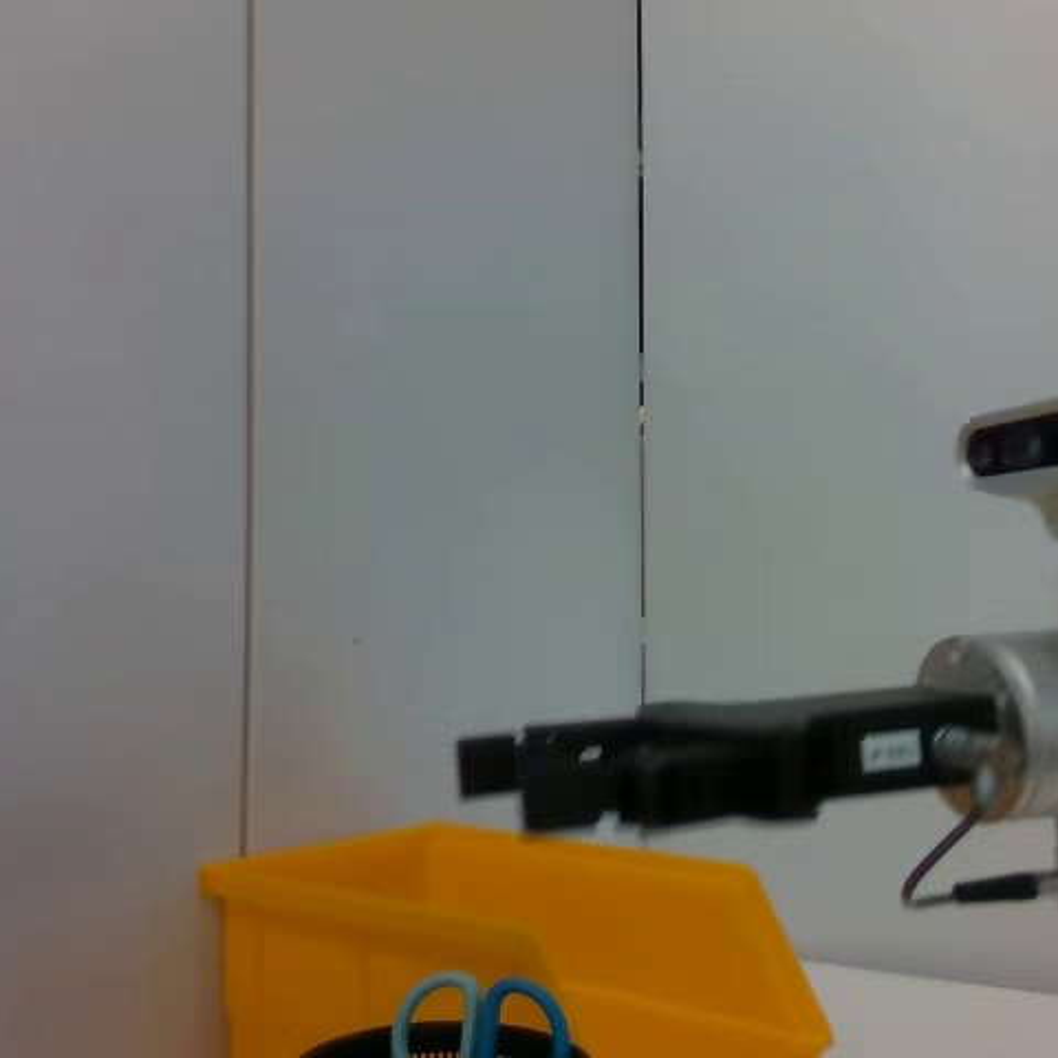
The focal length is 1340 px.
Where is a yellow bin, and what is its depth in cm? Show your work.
Pixel: (666, 957)
Edges: (225, 941), (785, 941)
Apparent size = 785 - 225 = 560 px
True size ≈ 22.5 cm
Depth = focal length · true size / apparent size = 1340 · 22.5 / 560 = 53.8 cm
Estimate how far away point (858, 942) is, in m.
0.871
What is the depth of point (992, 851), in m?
0.833
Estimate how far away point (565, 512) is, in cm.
84.3
